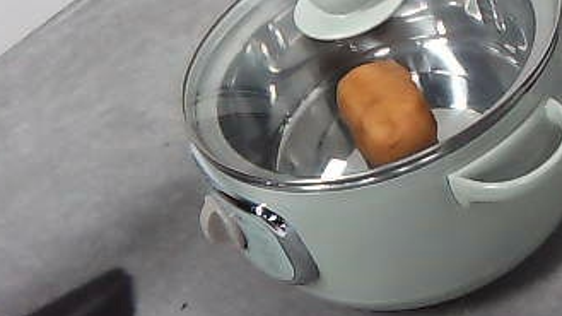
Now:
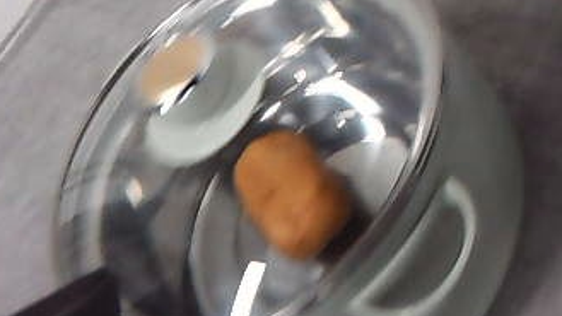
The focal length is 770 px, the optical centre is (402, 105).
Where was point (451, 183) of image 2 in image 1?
[554, 101]
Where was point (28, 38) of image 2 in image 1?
out of view
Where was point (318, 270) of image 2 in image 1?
hidden
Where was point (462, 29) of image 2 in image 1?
hidden
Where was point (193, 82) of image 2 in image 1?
out of view
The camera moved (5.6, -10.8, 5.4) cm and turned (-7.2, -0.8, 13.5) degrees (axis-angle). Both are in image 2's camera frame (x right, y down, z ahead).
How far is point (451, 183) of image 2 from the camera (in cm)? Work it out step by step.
Same point in image 1: (554, 101)
Lens distortion: small
With the camera's turn undone = (554, 101) rotated by (7.2, 0.8, -13.5) degrees = (550, -33)
Disparity in y = -33 - 183 = -216 px
Pixels from centre = -33 - 105 = -138 px
Depth = (focal length × move down - pixels from centre × move ahead) / disparity = (770 × (-10.8) - (-138) × 5.4) / (-216) = (-8316 - (-745.2)) / (-216) = -7570.8 / (-216) = 35.1 cm
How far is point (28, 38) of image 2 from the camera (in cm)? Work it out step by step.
Same point in image 1: out of view, so can't triangulate
Depth by eye ≈ 84.9 cm
